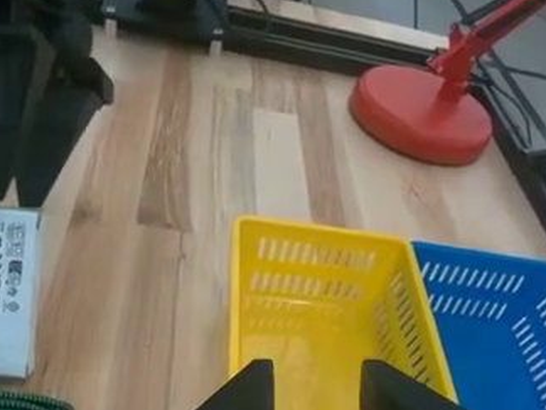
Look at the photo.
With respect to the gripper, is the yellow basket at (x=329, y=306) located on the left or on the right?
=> For the yellow basket at (x=329, y=306), it's right.
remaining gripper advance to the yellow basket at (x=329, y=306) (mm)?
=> Around 242 mm forward.
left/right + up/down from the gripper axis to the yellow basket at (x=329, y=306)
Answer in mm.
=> Shift 31 mm right and 86 mm down.
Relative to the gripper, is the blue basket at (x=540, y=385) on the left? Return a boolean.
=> False
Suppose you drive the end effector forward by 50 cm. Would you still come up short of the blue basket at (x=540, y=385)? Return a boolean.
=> False
